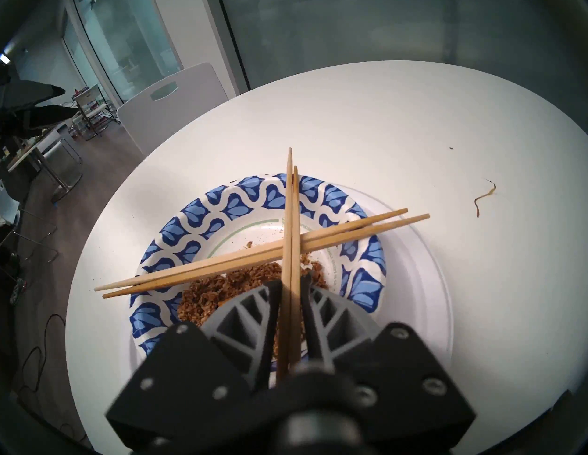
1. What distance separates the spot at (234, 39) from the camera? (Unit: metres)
approximately 0.939 m
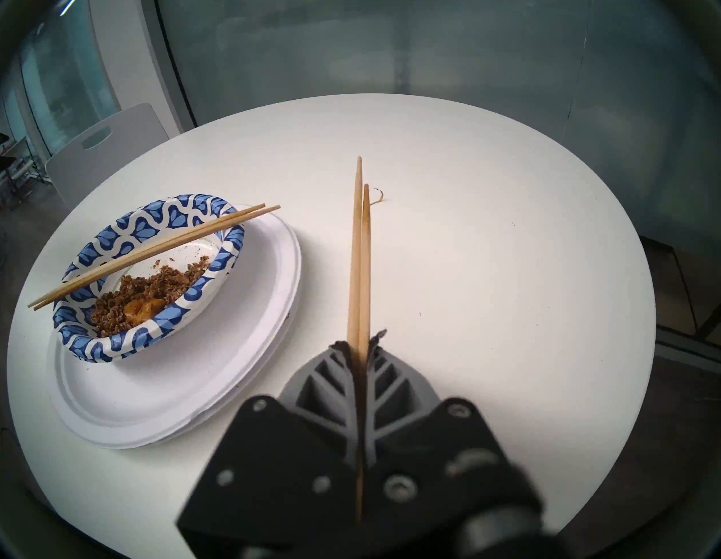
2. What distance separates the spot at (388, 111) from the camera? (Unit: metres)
approximately 0.552 m
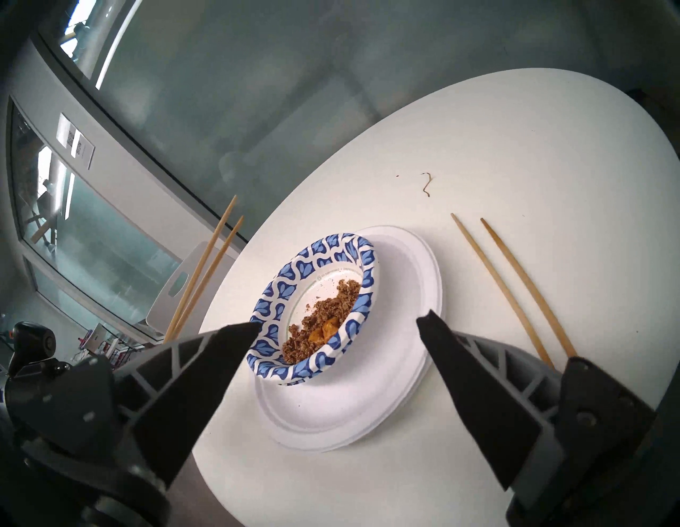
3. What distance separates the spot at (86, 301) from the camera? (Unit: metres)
approximately 3.009 m
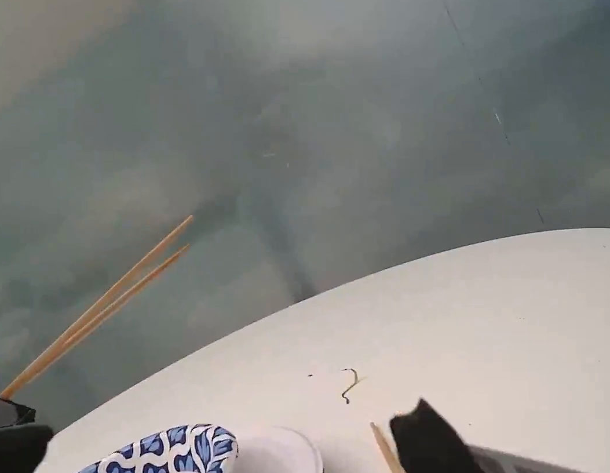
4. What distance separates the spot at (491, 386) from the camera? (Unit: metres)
approximately 0.396 m
